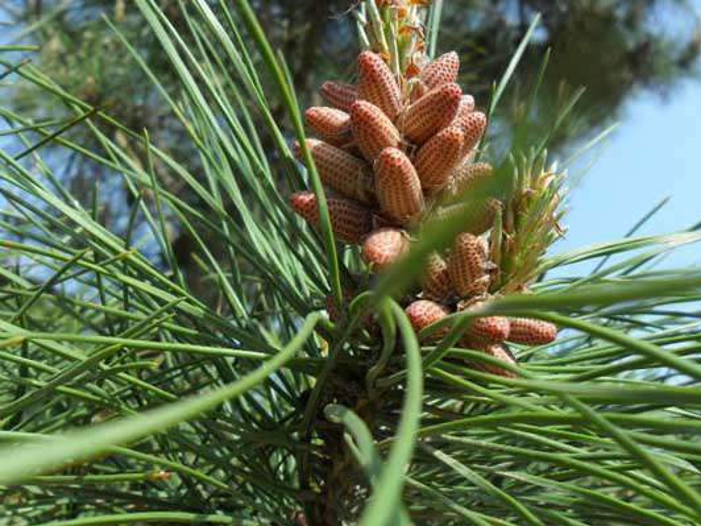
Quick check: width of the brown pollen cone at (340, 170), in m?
That'd be about 0.007 m.
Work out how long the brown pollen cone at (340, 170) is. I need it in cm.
That's around 1.8 cm.
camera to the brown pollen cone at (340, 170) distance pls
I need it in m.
About 0.239 m from the camera.
